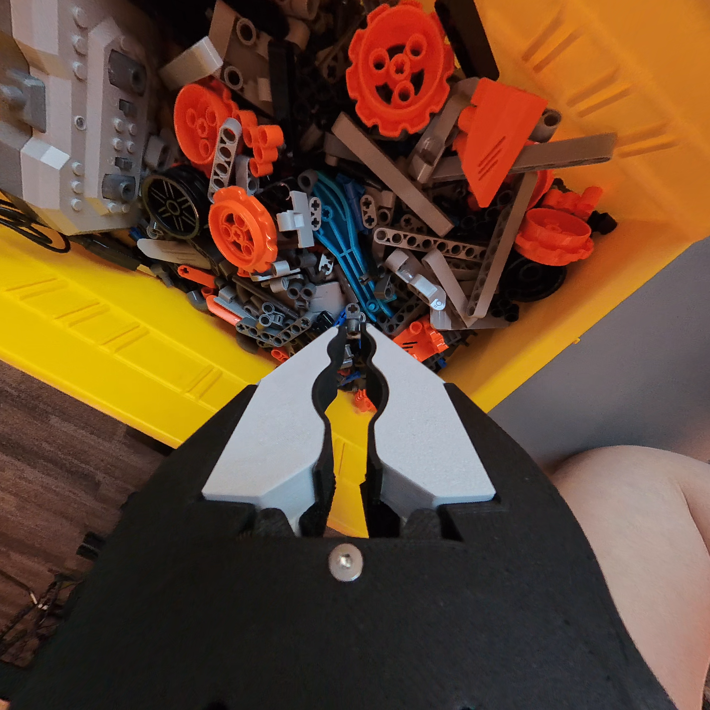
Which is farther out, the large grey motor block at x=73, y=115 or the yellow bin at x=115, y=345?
The yellow bin
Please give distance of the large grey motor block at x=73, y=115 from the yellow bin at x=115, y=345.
0.099 metres
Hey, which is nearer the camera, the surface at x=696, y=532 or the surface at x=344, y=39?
The surface at x=344, y=39
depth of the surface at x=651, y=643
0.154 metres
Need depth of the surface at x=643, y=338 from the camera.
0.200 metres
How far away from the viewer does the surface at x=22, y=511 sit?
1.682 metres
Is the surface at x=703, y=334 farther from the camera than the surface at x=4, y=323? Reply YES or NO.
YES
